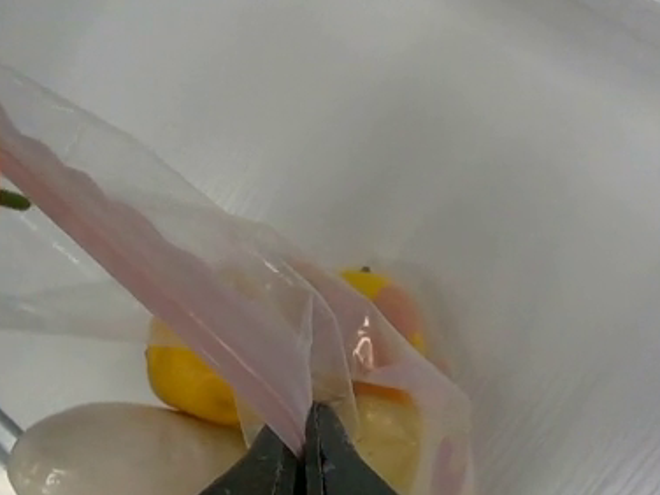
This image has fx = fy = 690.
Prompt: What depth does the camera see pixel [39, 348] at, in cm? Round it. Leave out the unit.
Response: 41

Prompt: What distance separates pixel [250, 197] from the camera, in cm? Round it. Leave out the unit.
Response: 39

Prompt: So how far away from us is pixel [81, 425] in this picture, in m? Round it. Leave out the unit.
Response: 0.28

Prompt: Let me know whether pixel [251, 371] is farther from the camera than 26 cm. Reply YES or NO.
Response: NO

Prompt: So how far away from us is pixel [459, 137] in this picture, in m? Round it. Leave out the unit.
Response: 0.37

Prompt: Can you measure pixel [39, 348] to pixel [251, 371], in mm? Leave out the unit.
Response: 323

